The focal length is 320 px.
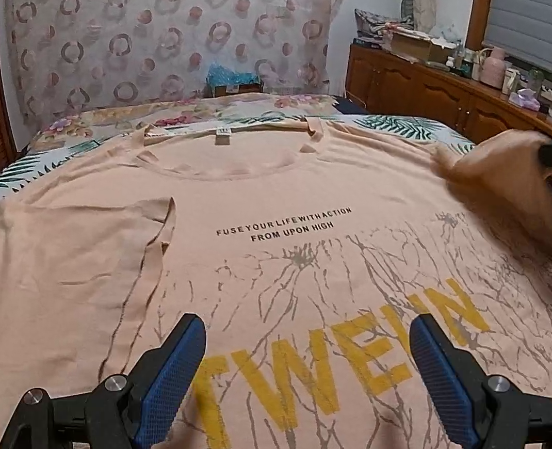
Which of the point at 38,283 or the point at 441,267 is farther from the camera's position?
the point at 441,267

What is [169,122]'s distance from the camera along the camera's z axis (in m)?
1.108

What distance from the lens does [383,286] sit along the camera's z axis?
0.607 feet

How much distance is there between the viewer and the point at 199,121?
1131 mm

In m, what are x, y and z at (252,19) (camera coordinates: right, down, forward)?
(-0.175, -1.251, 1.678)

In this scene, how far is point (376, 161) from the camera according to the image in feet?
1.037

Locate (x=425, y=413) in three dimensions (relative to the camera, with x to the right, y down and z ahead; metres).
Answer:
(0.067, 0.086, 0.117)

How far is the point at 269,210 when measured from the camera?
0.235 metres

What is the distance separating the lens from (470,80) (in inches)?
54.63

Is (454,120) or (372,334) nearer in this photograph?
(372,334)

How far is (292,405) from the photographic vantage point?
0.407 feet

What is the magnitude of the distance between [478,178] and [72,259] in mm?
352

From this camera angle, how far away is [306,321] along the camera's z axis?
0.162 m

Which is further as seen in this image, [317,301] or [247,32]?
[247,32]

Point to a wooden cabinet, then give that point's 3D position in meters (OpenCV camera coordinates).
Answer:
(423, 93), at (0.784, -0.730, 1.520)

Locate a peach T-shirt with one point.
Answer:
(294,263)

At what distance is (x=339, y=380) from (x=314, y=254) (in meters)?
0.086

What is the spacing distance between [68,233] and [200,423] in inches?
6.36

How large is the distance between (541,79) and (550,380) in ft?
5.664
